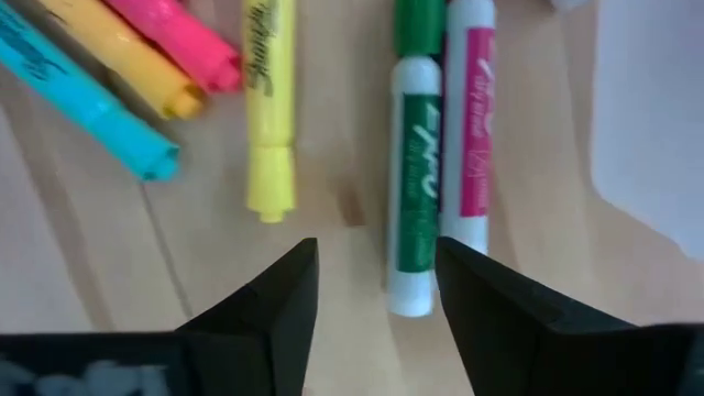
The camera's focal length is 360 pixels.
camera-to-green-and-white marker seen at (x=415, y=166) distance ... 0.123 m
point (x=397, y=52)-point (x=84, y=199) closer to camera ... point (x=397, y=52)
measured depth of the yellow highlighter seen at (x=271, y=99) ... 0.123 m
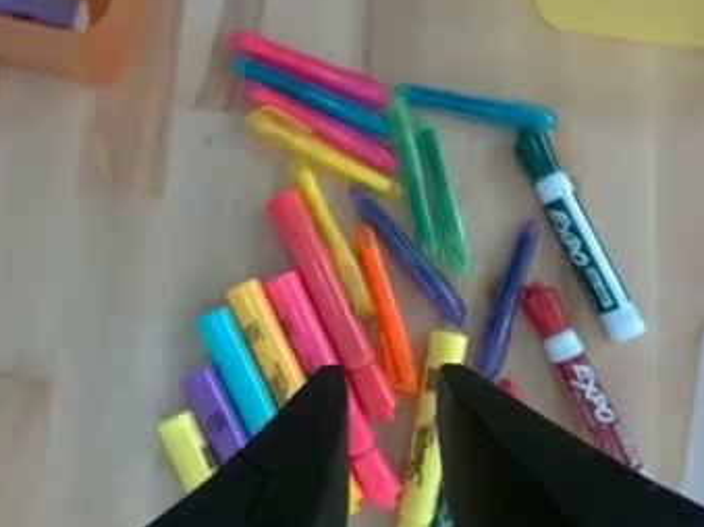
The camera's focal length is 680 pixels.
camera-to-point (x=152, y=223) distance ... 0.334 m
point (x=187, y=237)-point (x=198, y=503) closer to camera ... point (x=198, y=503)
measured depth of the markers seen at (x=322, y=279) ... 0.326 m
